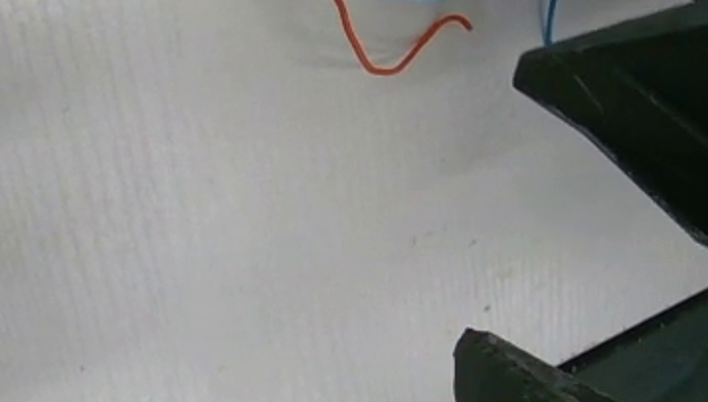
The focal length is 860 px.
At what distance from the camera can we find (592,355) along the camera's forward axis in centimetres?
38.0

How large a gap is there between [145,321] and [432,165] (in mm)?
109

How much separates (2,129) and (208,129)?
0.191 feet

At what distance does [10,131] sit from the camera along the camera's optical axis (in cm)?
20.7

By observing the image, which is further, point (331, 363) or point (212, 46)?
point (331, 363)

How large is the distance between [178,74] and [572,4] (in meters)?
0.149

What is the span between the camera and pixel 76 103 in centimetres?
21.6

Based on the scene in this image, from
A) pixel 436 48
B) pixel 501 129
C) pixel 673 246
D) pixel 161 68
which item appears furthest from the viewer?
pixel 673 246

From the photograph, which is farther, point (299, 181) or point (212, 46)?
point (299, 181)

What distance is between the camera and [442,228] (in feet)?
0.999

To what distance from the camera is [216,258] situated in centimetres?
25.3

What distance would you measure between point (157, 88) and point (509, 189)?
5.60 inches

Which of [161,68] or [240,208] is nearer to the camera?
[161,68]

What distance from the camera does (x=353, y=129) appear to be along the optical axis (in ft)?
0.888

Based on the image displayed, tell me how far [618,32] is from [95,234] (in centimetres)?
15.1

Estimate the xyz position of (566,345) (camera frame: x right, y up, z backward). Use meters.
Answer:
(0.084, -0.059, -0.363)

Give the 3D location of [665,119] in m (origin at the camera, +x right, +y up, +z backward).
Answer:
(0.081, 0.021, -0.246)

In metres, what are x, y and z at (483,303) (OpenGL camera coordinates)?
(0.046, -0.038, -0.327)

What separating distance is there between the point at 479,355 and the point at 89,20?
5.23 inches

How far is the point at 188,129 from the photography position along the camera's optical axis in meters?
0.237

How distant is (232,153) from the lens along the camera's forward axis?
24.7 cm

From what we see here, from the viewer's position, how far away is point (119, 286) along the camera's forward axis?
23.6 cm

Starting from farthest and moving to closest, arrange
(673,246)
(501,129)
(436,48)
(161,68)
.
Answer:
1. (673,246)
2. (501,129)
3. (436,48)
4. (161,68)
